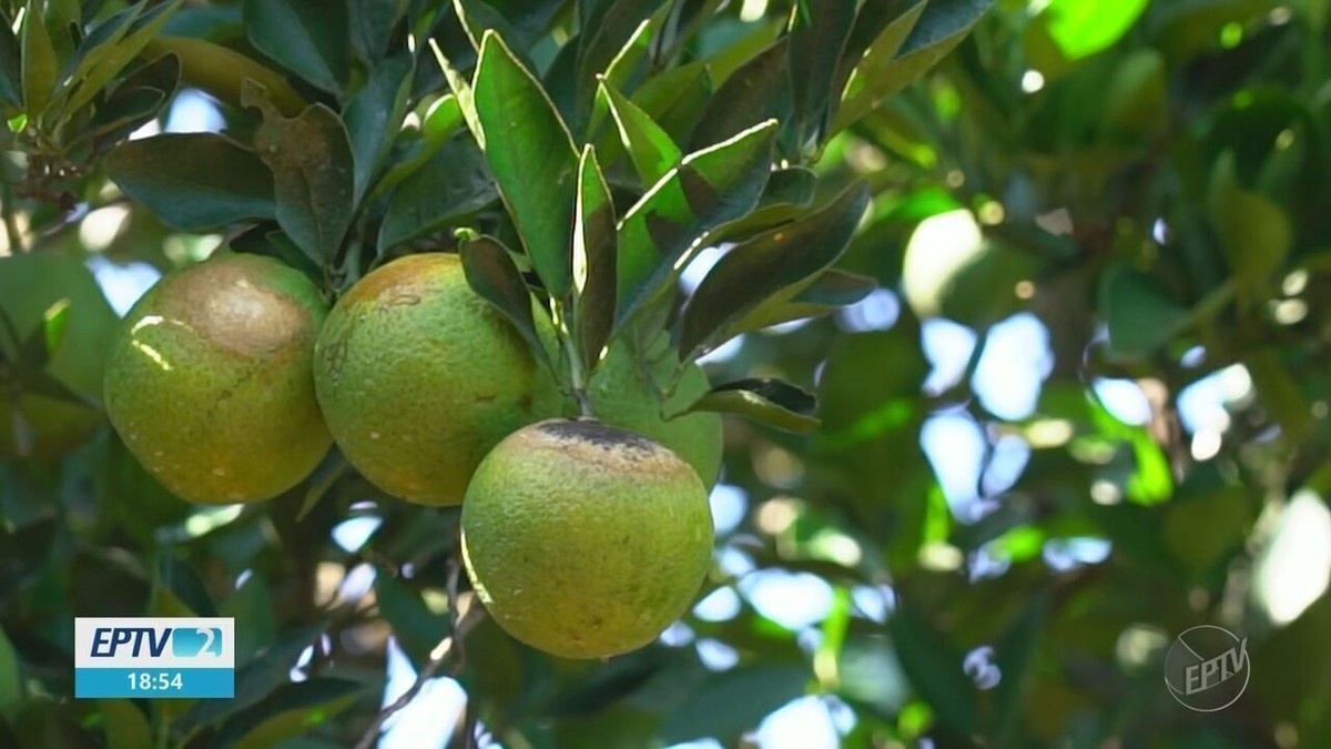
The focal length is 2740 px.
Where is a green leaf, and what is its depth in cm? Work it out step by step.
Location: (528, 160)
Endpoints: (491, 32), (566, 291)
Size in pixels = √((566 − 491)² + (291 − 32)²) = 270 px
Actual size ≈ 7.7 cm
Distance = focal length × actual size ÷ size in pixels = 2740 × 7.7 ÷ 270 = 78.1 cm
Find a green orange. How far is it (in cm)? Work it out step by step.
Location: (585, 536)
Endpoints: (461, 509), (710, 563)
Size in pixels = √((710 − 461)² + (563 − 509)²) = 255 px
Actual size ≈ 6.9 cm
Distance = focal length × actual size ÷ size in pixels = 2740 × 6.9 ÷ 255 = 74.1 cm
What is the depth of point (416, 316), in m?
0.79
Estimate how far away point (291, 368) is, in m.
0.81
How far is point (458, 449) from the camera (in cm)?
78.6
